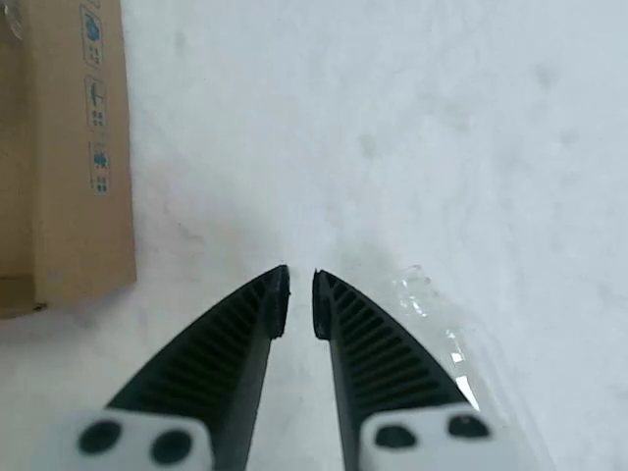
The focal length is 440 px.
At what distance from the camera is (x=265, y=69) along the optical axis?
17.4 cm

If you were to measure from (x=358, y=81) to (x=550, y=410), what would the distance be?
0.14m

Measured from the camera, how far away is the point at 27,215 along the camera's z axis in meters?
0.18

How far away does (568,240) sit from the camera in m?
0.16

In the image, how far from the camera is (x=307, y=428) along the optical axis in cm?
17.2

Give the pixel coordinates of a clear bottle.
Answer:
[444,331]

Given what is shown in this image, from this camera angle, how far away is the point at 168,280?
0.18 m

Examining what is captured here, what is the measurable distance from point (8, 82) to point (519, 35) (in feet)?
0.66

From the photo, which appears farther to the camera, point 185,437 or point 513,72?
point 513,72

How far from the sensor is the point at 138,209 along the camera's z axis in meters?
0.18

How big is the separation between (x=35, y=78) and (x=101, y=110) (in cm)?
3.5

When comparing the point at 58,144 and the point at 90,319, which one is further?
the point at 90,319

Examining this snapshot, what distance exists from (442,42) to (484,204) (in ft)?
0.21

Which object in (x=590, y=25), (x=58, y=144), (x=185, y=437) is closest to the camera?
(x=185, y=437)

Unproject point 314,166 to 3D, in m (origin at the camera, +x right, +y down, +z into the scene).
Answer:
(-0.004, -0.027, 0.172)

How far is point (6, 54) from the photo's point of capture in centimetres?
17.7

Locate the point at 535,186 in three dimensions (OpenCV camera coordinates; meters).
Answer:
(0.078, -0.018, 0.164)

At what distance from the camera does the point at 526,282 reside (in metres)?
0.17
